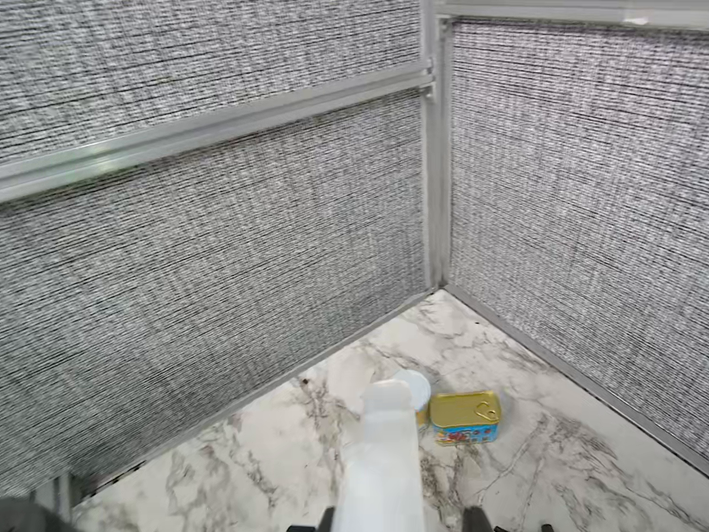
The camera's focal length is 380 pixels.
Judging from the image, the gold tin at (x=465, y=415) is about 10.0cm long.
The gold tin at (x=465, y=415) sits 54.2cm from the camera.
